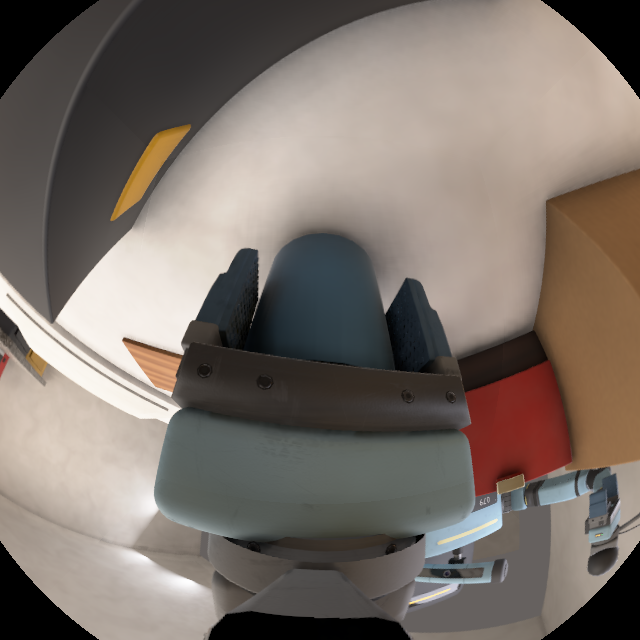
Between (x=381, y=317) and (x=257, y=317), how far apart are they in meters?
0.061

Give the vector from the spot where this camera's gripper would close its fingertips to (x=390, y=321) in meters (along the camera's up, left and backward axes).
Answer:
(-0.019, -0.036, -0.002)

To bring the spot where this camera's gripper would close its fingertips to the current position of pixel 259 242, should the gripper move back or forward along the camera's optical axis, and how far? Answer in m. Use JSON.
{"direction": "forward", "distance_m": 0.021}

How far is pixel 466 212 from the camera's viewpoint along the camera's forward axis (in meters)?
0.121

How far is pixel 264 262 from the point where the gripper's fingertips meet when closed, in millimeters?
62

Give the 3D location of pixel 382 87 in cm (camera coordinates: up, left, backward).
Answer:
(11.5, -3.1, -7.2)

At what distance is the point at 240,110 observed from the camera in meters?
0.083

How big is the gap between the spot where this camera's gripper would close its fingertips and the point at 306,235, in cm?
3.8

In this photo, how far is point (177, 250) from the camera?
155mm

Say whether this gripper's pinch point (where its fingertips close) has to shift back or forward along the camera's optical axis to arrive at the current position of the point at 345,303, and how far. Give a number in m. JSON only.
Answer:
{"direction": "back", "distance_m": 0.030}

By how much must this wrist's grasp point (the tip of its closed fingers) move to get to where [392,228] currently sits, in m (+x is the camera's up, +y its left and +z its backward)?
(0.041, -0.042, -0.008)

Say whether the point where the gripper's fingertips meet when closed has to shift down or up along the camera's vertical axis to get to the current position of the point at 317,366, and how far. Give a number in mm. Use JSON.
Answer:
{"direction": "down", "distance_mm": 32}

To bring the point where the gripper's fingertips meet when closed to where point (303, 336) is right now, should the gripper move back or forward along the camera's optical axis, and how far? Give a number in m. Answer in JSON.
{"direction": "back", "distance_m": 0.044}

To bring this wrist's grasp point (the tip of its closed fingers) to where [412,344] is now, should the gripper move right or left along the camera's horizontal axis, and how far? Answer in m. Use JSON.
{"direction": "right", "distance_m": 0.039}

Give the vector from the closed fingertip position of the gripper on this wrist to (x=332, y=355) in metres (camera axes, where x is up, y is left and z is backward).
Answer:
(-0.030, 0.000, 0.049)

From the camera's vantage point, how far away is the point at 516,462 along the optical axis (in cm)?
14.6

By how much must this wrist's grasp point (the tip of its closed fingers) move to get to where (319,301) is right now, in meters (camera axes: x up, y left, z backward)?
(-0.010, 0.005, 0.032)

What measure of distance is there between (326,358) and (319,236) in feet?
0.279

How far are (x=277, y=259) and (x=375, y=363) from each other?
89 millimetres

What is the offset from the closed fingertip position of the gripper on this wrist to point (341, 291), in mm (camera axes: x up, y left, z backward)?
(-5, -5, 26)
